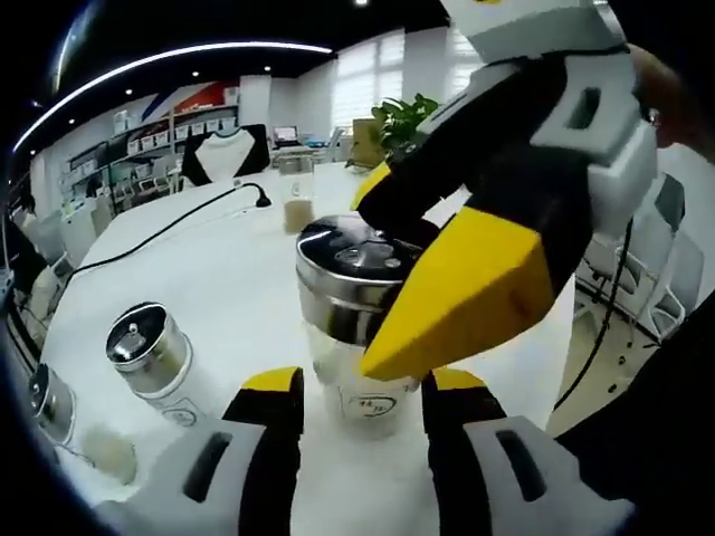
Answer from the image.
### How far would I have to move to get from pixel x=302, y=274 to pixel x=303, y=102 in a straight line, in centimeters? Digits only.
541.3

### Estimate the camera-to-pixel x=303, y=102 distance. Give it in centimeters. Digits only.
398.9

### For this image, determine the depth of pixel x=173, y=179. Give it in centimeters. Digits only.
211.1

